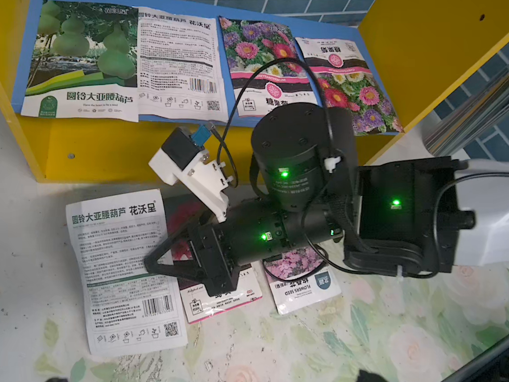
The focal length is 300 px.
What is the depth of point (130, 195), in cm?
36.8
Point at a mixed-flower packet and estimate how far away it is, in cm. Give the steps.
Location: (348, 85)
Edge pixels: (320, 39), (377, 133)
Size in pixels = √((377 - 320)² + (133 - 39)²) = 110 px
Physical size ≈ 16.8 cm
Distance = focal length × physical size / size in pixels = 300 × 16.8 / 110 = 45.8 cm
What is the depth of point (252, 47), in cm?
41.4
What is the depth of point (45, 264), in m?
0.378
